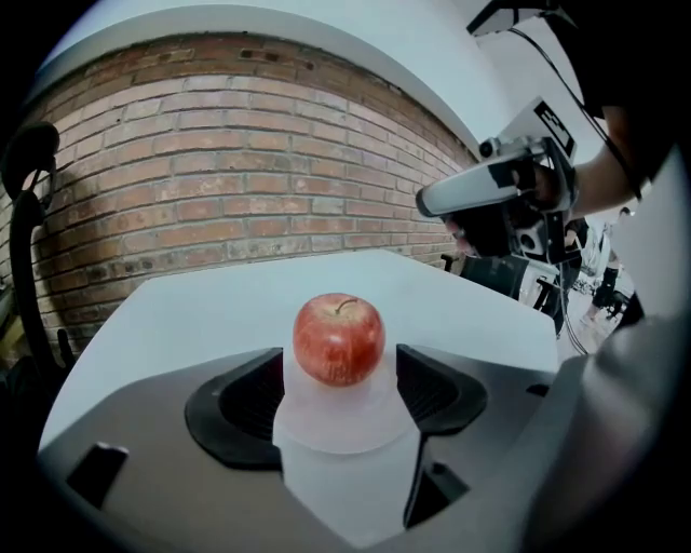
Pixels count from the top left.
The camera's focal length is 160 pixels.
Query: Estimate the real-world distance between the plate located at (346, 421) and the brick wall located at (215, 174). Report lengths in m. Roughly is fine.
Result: around 0.50 m
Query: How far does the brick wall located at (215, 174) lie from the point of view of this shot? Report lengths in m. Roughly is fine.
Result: around 0.28 m
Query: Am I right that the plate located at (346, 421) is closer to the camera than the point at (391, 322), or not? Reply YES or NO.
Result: YES
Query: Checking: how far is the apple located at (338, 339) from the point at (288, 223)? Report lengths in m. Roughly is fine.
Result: around 0.41 m
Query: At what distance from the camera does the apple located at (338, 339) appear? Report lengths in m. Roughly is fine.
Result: around 0.10 m
